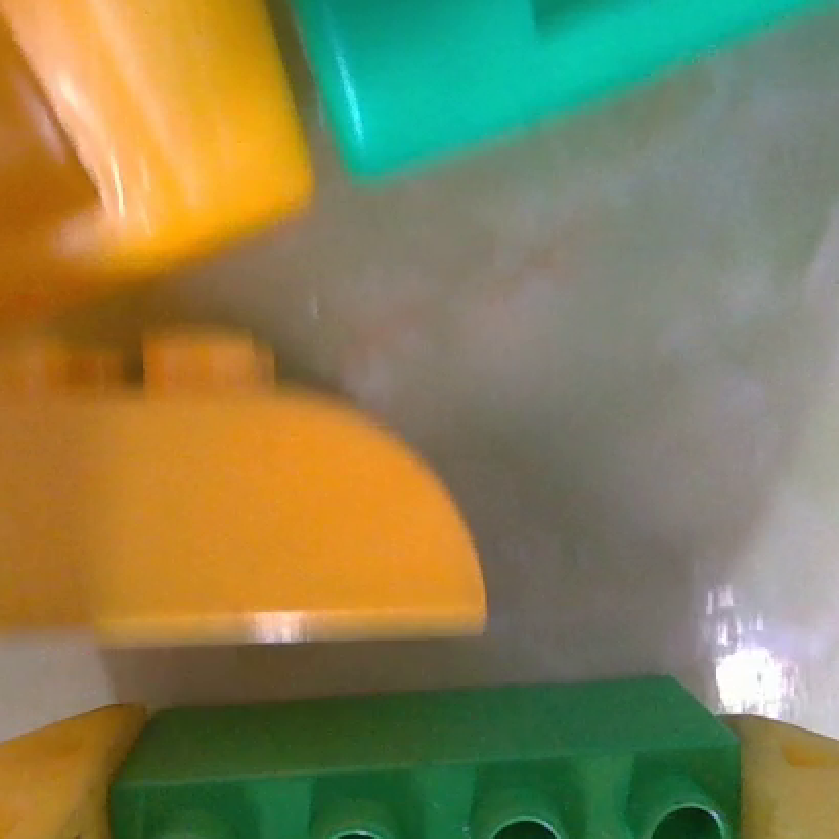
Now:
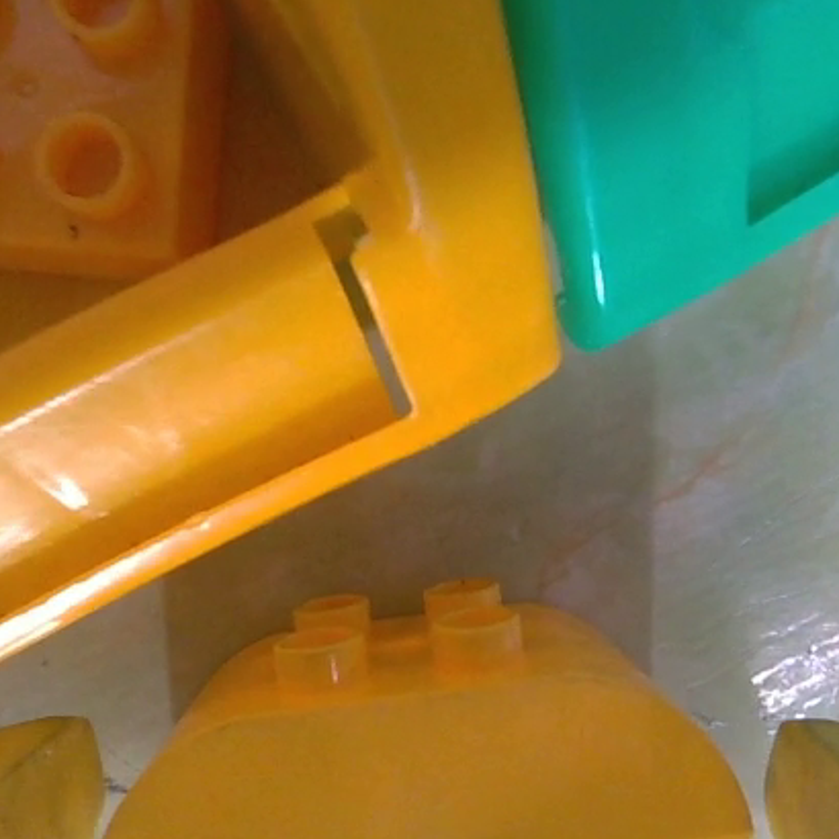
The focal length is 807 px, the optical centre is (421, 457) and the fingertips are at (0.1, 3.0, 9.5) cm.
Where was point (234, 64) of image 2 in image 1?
out of view
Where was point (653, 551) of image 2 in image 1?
[468, 351]
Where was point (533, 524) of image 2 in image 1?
[333, 305]
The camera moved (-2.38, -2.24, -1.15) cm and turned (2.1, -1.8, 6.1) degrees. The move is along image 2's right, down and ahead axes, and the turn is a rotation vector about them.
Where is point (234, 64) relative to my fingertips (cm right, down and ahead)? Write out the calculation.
Match in image 1: out of view, so can't triangulate
Estimated depth: about 9.8 cm
Right of the camera = (x - centre x) * depth / focal length = (234 - 421) * 9.8 / 807 = -2.3 cm
Down from the camera = (y - centre y) * depth / focal length = (64 - 457) * 9.8 / 807 = -4.8 cm
Offset = (right, down, depth) - fingertips = (-2.3, -4.8, 9.8) - (0.1, 3.0, 9.5) = (-2.4, -7.8, 0.3) cm
Between the fingers? no
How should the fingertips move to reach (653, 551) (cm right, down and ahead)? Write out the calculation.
Match in image 1: (468, 351)
Lens distortion: small
Corrected for the turn = (468, 351) rotated by (-2.1, 1.8, -6.1) degrees = (483, 375)
Parallax in y = 375 - 551 = -176 px
Pixels from centre = 375 - 457 = -82 px
Depth = (focal length * move down - pixels from centre * move ahead) / parallax = (807 * (-2.24) - (-82) * (-1.15)) / (-176) = (-1807.68 - 94.3) / (-176) = -1901.98 / (-176) = 10.8 cm
Right of the camera = (x - centre x) * depth / focal length = (653 - 421) * 10.8 / 807 = 3.1 cm
Down from the camera = (y - centre y) * depth / focal length = (551 - 457) * 10.8 / 807 = 1.3 cm
Offset = (right, down, depth) - fingertips = (3.1, 1.3, 10.8) - (0.1, 3.0, 9.5) = (3.0, -1.7, 1.3) cm
Between the fingers? no
